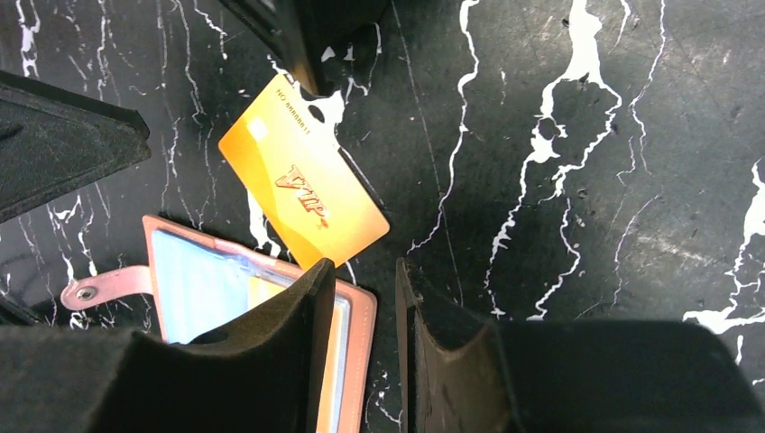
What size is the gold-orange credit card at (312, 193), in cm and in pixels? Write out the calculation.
Actual span: about 8.6 cm
Edges: (251, 104), (354, 255)
Span in the image = sqrt((354 - 251)^2 + (255 - 104)^2) = 183 px
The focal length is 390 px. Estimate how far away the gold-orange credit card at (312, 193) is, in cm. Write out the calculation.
Depth = focal length * actual span / span in the image = 390 * 8.6 / 183 = 18.3 cm
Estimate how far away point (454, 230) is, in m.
0.160
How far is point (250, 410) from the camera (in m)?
0.058
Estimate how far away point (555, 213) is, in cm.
14.1
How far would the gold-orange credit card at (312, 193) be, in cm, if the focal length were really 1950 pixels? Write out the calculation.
Depth = focal length * actual span / span in the image = 1950 * 8.6 / 183 = 91.6 cm
